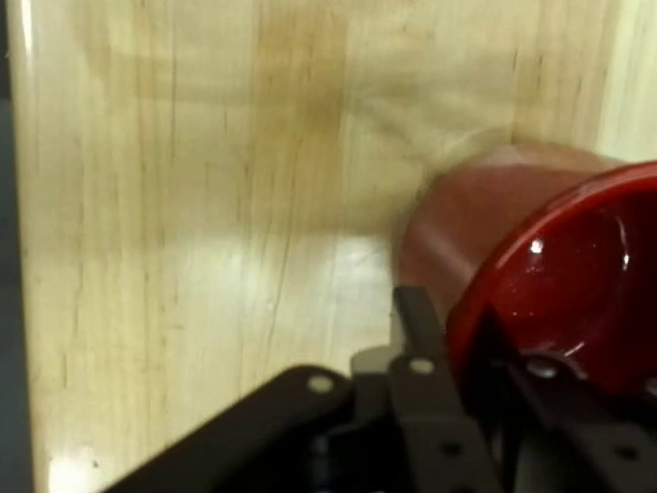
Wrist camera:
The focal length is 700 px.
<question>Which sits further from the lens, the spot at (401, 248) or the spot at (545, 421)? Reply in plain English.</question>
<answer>Seen from the camera, of the spot at (545, 421) and the spot at (401, 248) the further one is the spot at (401, 248).</answer>
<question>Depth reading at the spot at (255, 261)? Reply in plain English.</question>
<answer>Measured from the camera, the spot at (255, 261) is 22.5cm away.</answer>
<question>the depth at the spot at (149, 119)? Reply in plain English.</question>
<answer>The distance between the lens and the spot at (149, 119) is 21.2cm.</answer>
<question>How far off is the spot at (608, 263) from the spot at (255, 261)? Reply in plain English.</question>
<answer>A straight line from the spot at (255, 261) to the spot at (608, 263) would be 11.2cm long.</answer>
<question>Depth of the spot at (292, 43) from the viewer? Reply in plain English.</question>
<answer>From the viewpoint of this photo, the spot at (292, 43) is 20.8cm away.</answer>
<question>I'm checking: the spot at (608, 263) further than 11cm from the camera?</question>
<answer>yes</answer>
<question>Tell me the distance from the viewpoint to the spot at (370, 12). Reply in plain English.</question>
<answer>Relative to the camera, the spot at (370, 12) sits at a depth of 20.6cm.</answer>
